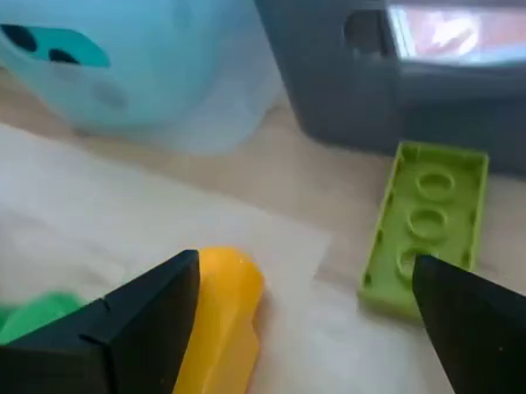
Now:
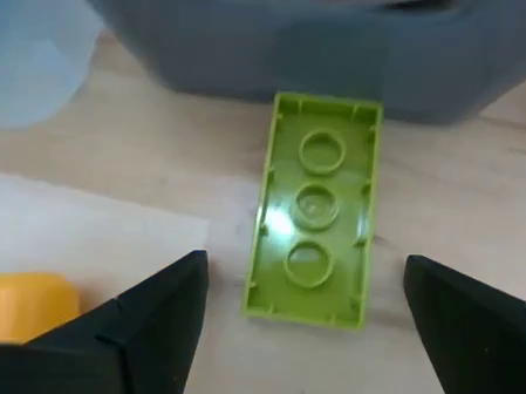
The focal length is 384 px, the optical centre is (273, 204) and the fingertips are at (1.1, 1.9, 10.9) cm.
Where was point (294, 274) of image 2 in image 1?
[404, 269]
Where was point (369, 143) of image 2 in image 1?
[477, 183]
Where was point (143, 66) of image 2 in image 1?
[296, 119]
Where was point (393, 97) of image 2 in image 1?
[502, 151]
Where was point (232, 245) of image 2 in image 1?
[352, 251]
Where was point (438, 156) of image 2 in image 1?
out of view
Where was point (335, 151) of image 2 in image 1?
[447, 188]
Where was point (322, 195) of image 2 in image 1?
[435, 220]
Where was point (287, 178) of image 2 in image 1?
[404, 202]
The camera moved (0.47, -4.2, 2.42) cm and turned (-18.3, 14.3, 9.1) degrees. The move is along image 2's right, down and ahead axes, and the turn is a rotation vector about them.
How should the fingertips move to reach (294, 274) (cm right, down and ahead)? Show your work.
Same point in image 1: (404, 269)
Lens distortion: small
With the camera's turn undone = (404, 269) rotated by (18.3, -14.3, -9.1) degrees = (302, 132)
Shift in y = 132 - 274 = -142 px
Pixels from centre = 132 - 204 = -72 px
Depth = (focal length * move down - pixels from centre * move ahead) / shift = (384 * (-4.2) - (-72) * 2.42) / (-142) = (-1612.8 - (-174.24)) / (-142) = -1438.56 / (-142) = 10.1 cm
Right of the camera = (x - centre x) * depth / focal length = (294 - 273) * 10.1 / 384 = 0.6 cm
Down from the camera = (y - centre y) * depth / focal length = (274 - 204) * 10.1 / 384 = 1.8 cm
From the fingertips = (right, down, depth) - fingertips = (0.6, 1.8, 10.1) - (1.1, 1.9, 10.9) = (-0.5, -0.1, -0.8) cm
Between the fingers? yes
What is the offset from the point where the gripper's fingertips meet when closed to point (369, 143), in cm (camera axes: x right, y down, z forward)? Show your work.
Same point in image 1: (477, 183)
Lens distortion: small
With the camera's turn undone = (477, 183) rotated by (18.3, -14.3, -9.1) degrees = (362, 36)
Shift in y = 36 - 143 = -107 px
Pixels from centre = 36 - 204 = -168 px
Depth = (focal length * move down - pixels from centre * move ahead) / shift = (384 * (-4.2) - (-168) * 2.42) / (-107) = (-1612.8 - (-406.56)) / (-107) = -1206.24 / (-107) = 11.3 cm
Right of the camera = (x - centre x) * depth / focal length = (369 - 273) * 11.3 / 384 = 2.8 cm
Down from the camera = (y - centre y) * depth / focal length = (143 - 204) * 11.3 / 384 = -1.8 cm
From the fingertips = (right, down, depth) - fingertips = (2.8, -1.8, 11.3) - (1.1, 1.9, 10.9) = (1.7, -3.7, 0.4) cm
Between the fingers? no
